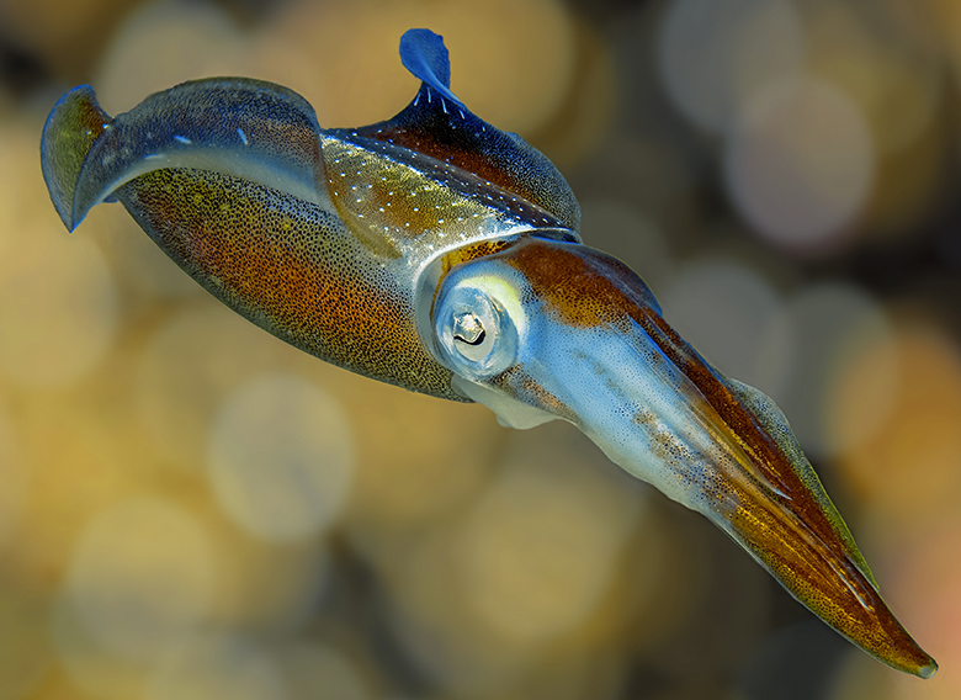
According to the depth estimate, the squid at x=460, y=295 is 11.6 centimetres from the camera.
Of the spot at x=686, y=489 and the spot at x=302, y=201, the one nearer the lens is the spot at x=686, y=489.
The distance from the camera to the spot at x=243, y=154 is 11.9 centimetres.
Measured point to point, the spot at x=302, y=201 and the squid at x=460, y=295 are 3.6 centimetres apart.
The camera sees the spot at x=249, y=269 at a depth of 13.4 centimetres.
